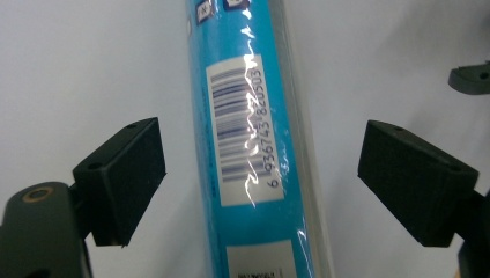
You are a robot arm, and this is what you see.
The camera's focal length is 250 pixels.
**Question:** To reach the package, which vertical direction in the picture must the barcode label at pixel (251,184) travel?
**Answer:** down

**Question:** Is the measured width of the barcode label below 0.01 meters? Reply YES or NO.
**Answer:** NO

